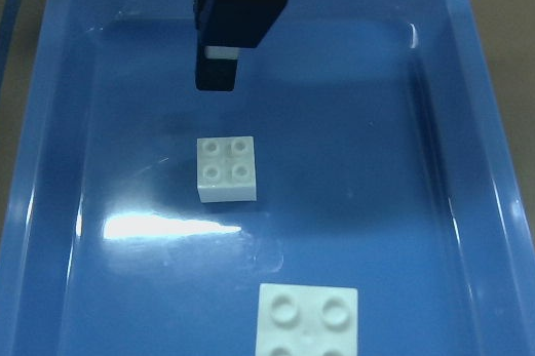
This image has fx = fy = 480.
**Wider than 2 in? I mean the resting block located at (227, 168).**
nope

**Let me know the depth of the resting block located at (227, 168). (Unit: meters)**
It's roughly 0.260 m from the lens.

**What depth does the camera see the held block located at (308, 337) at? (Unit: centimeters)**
It's roughly 14.7 cm from the lens.

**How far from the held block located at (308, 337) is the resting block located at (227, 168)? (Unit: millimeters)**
It's about 134 mm.

